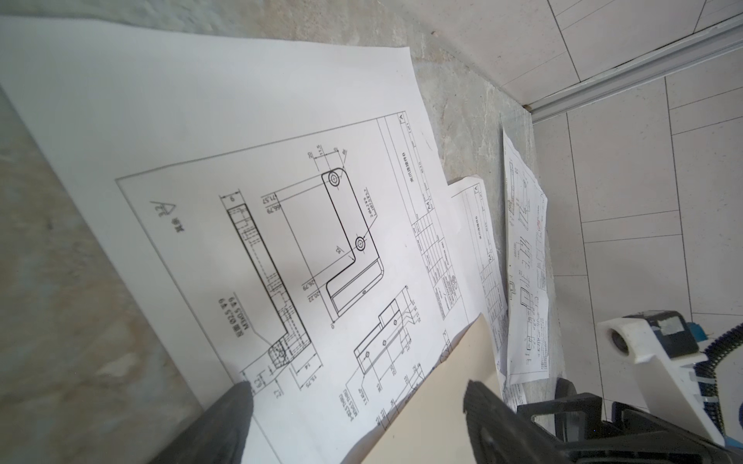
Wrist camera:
Question: The gripper should point straight at the sheet seen at (246, 165). How far must it move in each in-plane direction?
Answer: Go 1.8 inches to the left and 2.6 inches up.

Question: How far away along the pointing direction is the sheet seen at (246, 165) from the gripper fingertips?
Answer: Around 1.9 inches to go.

